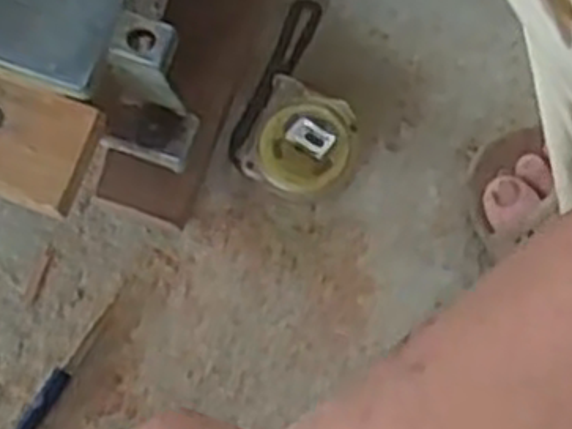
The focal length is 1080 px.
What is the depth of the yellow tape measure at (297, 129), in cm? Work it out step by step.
Edge pixels: (325, 95), (278, 191)
Physical span ≈ 6.5 cm
Apparent span = √((325 − 278)² + (191 − 95)²) = 107 px
Distance from the camera = focal length × physical span / apparent span = 1080 × 6.5 / 107 = 65.6 cm
